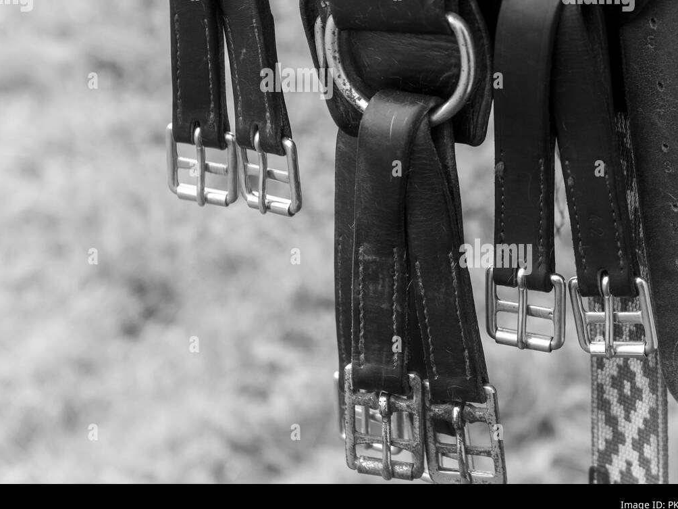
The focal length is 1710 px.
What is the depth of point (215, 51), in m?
0.771
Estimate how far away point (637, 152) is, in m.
0.720
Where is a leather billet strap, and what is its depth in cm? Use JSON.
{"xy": [565, 114], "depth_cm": 69.9}
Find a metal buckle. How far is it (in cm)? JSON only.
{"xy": [387, 433], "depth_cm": 73.9}
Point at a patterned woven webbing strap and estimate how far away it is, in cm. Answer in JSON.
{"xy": [629, 384], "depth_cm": 80.7}
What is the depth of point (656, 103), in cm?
70.7
